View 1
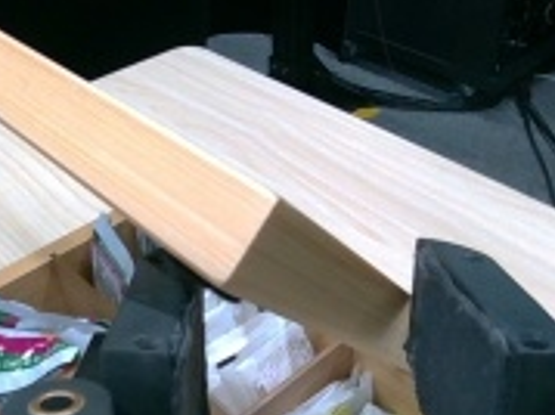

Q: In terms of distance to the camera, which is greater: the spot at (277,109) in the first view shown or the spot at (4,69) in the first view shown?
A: spot at (277,109) in the first view shown
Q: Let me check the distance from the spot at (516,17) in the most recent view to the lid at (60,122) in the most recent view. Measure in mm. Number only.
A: 1813
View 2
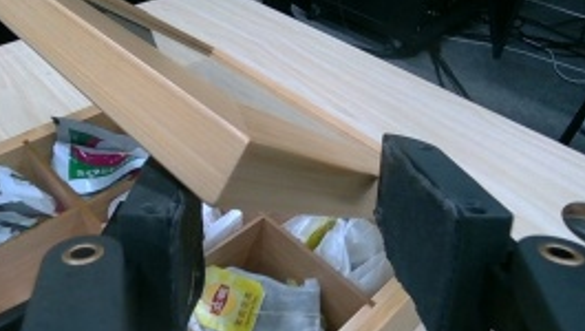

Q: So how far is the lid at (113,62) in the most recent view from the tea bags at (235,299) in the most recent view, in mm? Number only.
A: 170
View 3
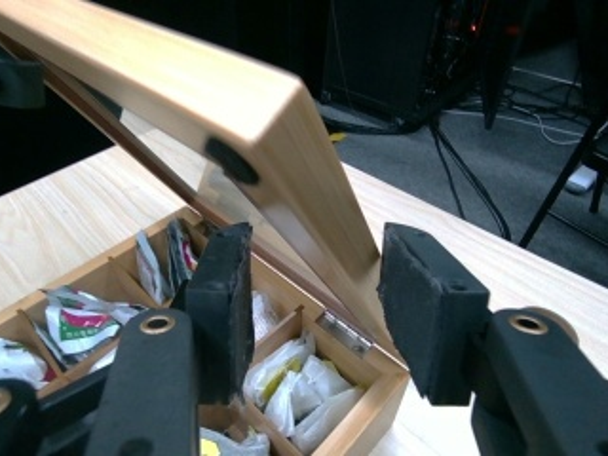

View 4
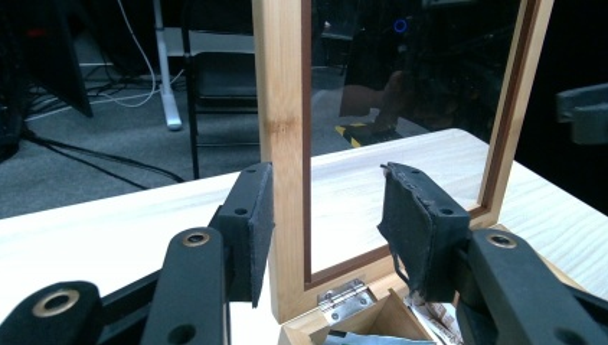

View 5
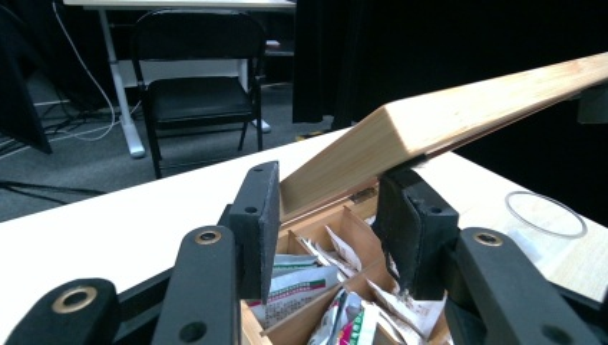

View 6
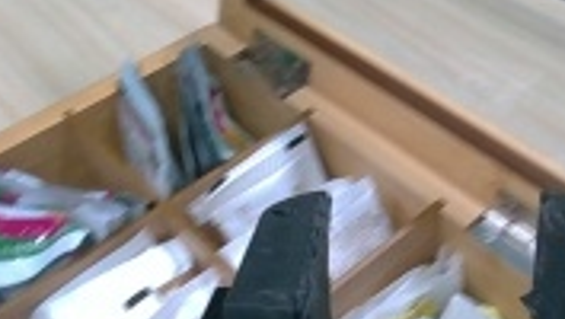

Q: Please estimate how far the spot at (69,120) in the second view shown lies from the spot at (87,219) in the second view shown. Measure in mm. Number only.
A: 70
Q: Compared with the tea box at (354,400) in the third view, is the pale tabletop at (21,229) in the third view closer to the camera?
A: no
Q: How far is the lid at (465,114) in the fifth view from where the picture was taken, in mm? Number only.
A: 88
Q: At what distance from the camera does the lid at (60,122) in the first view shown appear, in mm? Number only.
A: 89
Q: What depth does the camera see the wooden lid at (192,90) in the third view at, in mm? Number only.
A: 61
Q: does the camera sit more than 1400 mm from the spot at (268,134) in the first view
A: no
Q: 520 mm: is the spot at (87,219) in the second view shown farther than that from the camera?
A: no
